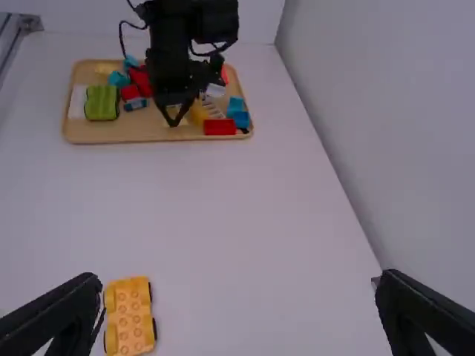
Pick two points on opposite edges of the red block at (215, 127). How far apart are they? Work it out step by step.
True size ≈ 6.6 cm
Edges: (203, 127), (235, 127)
Size in pixels = 235 − 203 = 32 px
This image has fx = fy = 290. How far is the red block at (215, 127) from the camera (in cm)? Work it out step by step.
Depth = focal length × true size / size in pixels = 290 × 6.6 / 32 = 59.8 cm
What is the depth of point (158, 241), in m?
0.457
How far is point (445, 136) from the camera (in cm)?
40.1
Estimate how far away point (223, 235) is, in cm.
48.2
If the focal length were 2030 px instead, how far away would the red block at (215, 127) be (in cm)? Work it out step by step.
Depth = focal length × true size / size in pixels = 2030 × 6.6 / 32 = 418.7 cm
